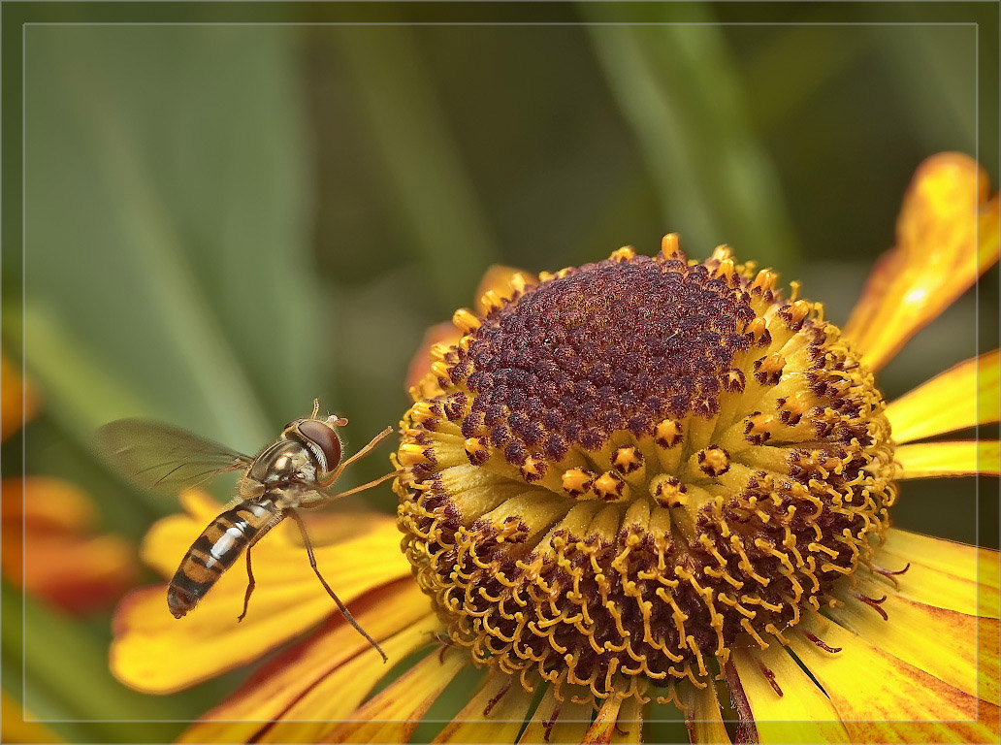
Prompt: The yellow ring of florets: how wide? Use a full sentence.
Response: The yellow ring of florets is roughly 0.7 inches across.

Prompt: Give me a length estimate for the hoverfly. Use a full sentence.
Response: The real-world length of the hoverfly comes to approximately 0.5 inches.

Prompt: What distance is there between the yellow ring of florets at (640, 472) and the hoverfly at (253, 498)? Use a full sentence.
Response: The yellow ring of florets at (640, 472) and the hoverfly at (253, 498) sit about 0.6 inches from each other.

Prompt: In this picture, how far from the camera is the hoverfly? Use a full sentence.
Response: The camera is separated from the hoverfly by 2.3 inches.

